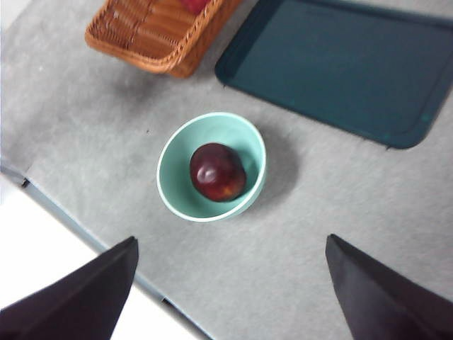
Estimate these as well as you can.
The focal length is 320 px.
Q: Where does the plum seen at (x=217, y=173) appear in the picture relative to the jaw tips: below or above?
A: The plum seen at (x=217, y=173) appears above the jaw tips in the picture.
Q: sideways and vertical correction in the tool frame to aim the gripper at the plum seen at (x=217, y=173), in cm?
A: It's 1.5 cm left and 4.8 cm down.
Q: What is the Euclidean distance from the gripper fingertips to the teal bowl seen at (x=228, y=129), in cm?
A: roughly 24.5 cm
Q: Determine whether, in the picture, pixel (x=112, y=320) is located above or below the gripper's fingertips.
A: In the picture, pixel (x=112, y=320) is below the gripper's fingertips.
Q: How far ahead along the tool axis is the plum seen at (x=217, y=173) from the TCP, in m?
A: Looks like 0.192 m.
